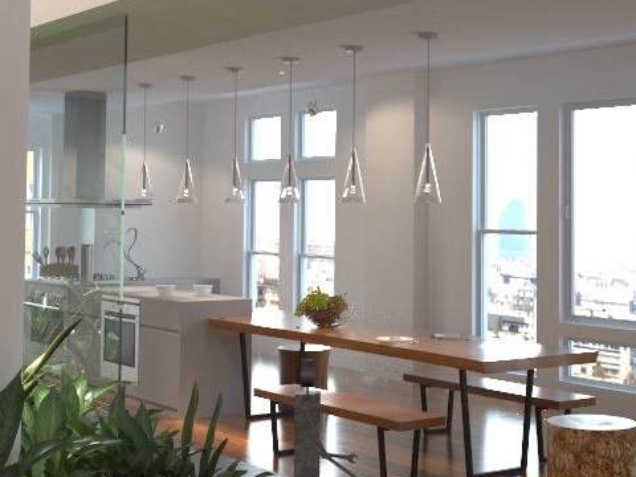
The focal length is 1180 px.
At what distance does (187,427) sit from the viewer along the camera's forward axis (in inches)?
161

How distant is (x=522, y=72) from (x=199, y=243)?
17.5ft

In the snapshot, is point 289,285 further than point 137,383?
Yes

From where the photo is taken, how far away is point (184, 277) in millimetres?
13269

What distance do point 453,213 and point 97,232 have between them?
18.0ft

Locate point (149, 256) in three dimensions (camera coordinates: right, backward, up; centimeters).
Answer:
(-186, -1309, -19)

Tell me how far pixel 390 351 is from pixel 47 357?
2581 mm

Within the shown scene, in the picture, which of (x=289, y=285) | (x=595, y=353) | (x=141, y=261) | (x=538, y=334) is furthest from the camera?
(x=141, y=261)

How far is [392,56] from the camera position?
7.81 metres

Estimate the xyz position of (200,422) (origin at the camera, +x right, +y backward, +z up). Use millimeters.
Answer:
(-818, -8380, -1279)

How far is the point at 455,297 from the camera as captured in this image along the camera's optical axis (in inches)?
392

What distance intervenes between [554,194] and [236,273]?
15.6 feet

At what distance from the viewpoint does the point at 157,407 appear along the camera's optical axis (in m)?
8.76

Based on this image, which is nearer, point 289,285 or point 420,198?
point 420,198

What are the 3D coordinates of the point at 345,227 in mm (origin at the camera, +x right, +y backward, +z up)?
(261, -11223, 111)

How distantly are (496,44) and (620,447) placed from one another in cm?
261

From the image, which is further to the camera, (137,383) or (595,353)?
(137,383)

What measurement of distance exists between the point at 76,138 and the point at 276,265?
7.34 meters

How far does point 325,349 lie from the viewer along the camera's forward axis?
350 inches

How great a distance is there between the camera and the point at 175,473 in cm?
403

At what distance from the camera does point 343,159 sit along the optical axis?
36.9ft

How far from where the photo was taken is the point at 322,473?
6751 mm

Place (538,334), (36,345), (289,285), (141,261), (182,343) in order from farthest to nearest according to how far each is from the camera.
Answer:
1. (141,261)
2. (289,285)
3. (538,334)
4. (182,343)
5. (36,345)
